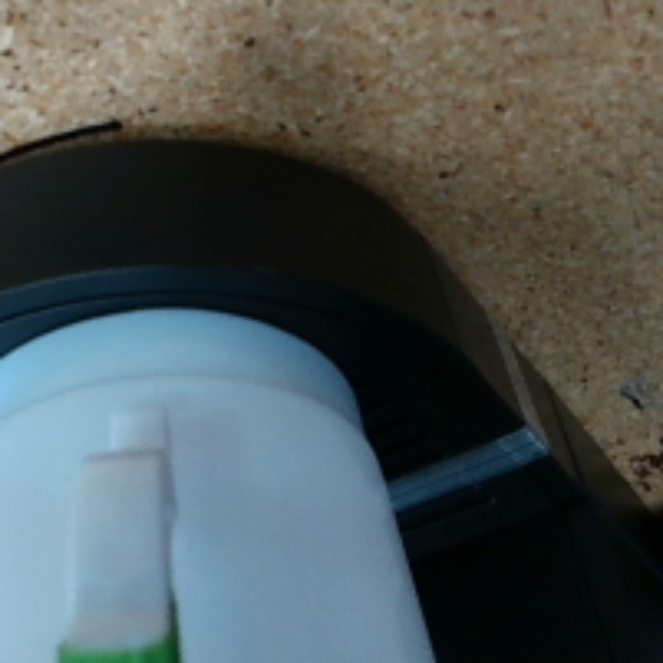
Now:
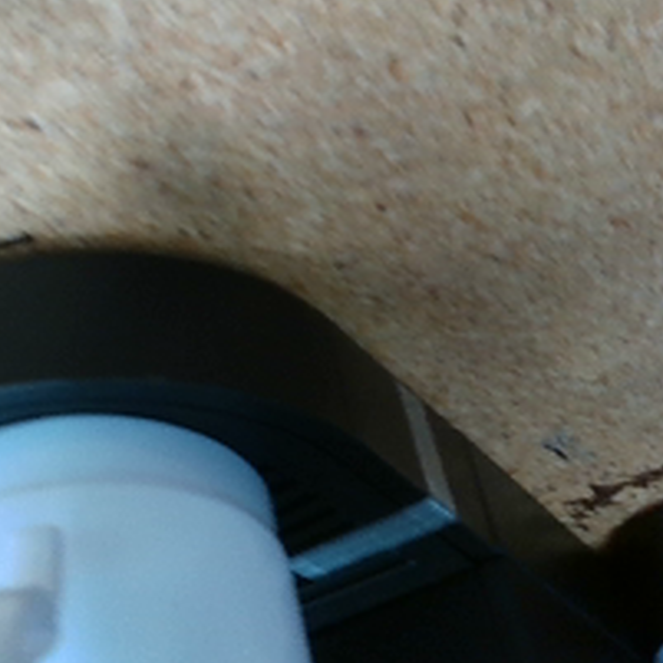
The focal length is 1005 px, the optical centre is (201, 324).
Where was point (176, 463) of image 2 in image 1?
[278, 367]
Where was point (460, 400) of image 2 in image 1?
[543, 337]
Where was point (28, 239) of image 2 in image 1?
[114, 125]
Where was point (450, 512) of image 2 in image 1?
[543, 446]
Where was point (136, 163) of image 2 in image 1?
[243, 39]
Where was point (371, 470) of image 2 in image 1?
[472, 392]
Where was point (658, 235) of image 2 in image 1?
out of view
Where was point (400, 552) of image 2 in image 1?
[484, 491]
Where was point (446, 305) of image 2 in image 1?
[547, 226]
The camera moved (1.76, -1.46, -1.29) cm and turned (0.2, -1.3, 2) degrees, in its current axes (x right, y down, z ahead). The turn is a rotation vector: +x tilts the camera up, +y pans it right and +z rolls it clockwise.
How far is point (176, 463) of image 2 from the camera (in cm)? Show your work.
Match in image 1: (278, 367)
Lens distortion: small
With the camera's turn undone = (278, 367) rotated by (-0.2, 1.3, -2) degrees = (303, 367)
Shift in x = 303 - 176 = 127 px
Pixels from centre = 303 - 201 = 102 px
Depth = (focal length × move right - pixels from centre × move ahead) / shift = (1005 × 1.76 - 102 × (-1.29)) / 127 = (1768.8 - (-131.58)) / 127 = 1900.38 / 127 = 15.0 cm
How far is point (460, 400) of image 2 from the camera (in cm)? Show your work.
Match in image 1: (543, 337)
Lens distortion: small
With the camera's turn undone = (543, 337) rotated by (-0.2, 1.3, -2) degrees = (569, 328)
Shift in x = 569 - 460 = 109 px
Pixels from centre = 569 - 201 = 368 px
Depth = (focal length × move right - pixels from centre × move ahead) / shift = (1005 × 1.76 - 368 × (-1.29)) / 109 = (1768.8 - (-474.72)) / 109 = 2243.52 / 109 = 20.6 cm
